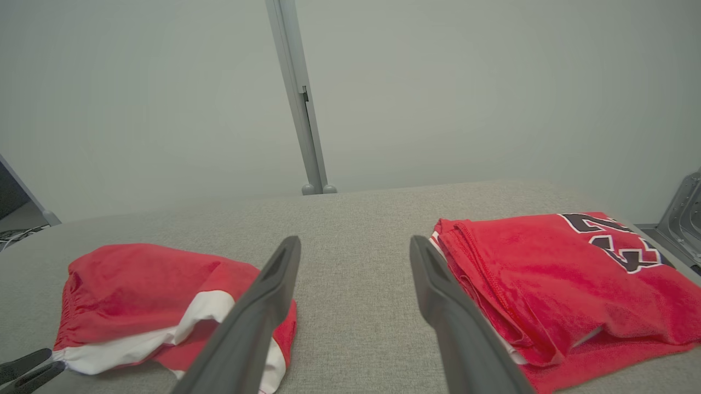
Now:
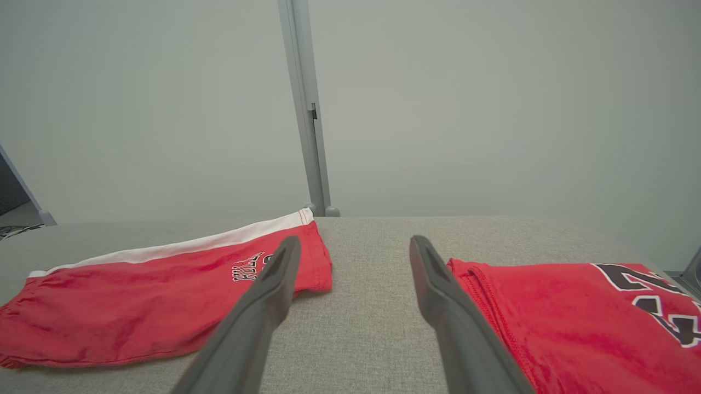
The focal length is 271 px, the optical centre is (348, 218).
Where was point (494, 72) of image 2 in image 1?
[475, 45]
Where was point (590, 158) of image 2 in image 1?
[568, 123]
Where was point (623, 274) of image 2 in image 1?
[583, 221]
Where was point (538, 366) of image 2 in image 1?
[508, 290]
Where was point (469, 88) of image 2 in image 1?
[452, 62]
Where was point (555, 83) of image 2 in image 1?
[532, 52]
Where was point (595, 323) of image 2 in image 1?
[556, 258]
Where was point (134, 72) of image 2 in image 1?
[124, 66]
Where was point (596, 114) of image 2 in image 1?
[572, 79]
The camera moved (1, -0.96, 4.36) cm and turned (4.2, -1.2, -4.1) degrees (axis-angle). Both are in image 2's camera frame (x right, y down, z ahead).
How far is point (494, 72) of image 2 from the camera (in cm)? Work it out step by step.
Match in image 1: (475, 45)
Lens distortion: small
Without the rotation = (475, 45) rotated by (-4.2, 1.2, 4.1) degrees = (488, 79)
Disparity in y = 79 - 72 = 7 px, too small to triangulate
Depth ≈ 54.1 cm
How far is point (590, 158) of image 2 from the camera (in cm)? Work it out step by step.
Match in image 1: (568, 123)
Lens distortion: too large to triangulate
Depth ≈ 59.3 cm
